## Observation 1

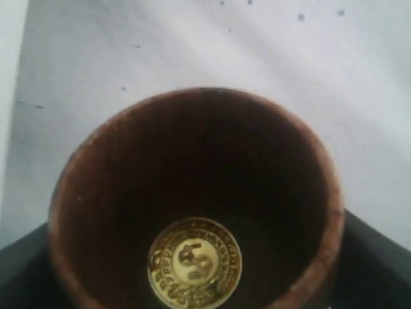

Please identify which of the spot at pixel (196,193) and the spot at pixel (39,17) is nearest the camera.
the spot at pixel (196,193)
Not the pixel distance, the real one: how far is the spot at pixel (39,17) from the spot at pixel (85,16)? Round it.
approx. 7 cm
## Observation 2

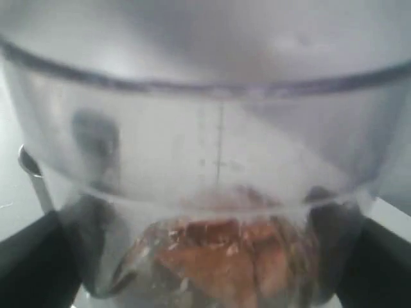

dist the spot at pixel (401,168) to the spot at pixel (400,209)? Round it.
approx. 8 cm
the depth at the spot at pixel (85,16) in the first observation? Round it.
approx. 50 cm
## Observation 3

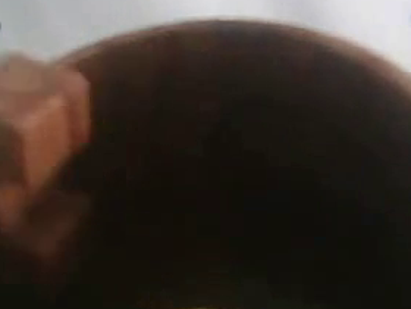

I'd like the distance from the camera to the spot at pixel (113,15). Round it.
approx. 51 cm
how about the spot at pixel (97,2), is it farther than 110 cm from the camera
no
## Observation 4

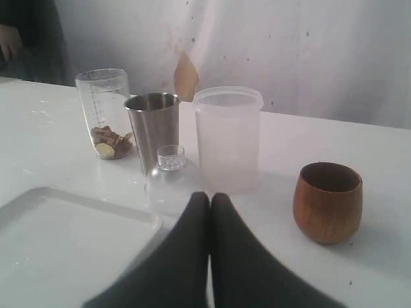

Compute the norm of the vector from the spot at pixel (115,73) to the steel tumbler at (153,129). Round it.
approx. 15 cm
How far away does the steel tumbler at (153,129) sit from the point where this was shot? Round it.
approx. 48 cm
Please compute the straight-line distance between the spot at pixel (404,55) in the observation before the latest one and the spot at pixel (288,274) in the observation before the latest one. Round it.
approx. 42 cm
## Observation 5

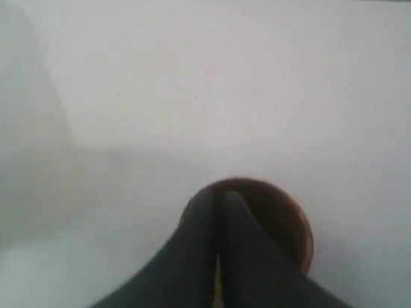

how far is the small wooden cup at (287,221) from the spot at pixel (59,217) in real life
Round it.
approx. 16 cm
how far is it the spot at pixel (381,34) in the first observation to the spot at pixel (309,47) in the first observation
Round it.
approx. 10 cm
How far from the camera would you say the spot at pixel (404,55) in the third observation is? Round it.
approx. 52 cm
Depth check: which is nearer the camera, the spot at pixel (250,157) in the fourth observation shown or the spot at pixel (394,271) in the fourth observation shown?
the spot at pixel (394,271) in the fourth observation shown
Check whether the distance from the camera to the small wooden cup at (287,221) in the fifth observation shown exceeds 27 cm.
no
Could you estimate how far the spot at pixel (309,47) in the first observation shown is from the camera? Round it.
approx. 48 cm
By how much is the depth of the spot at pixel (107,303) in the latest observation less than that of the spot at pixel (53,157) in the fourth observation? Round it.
55 cm
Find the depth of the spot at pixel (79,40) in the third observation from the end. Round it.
approx. 51 cm
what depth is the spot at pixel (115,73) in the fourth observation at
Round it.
approx. 56 cm
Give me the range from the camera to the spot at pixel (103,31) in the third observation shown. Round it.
approx. 51 cm
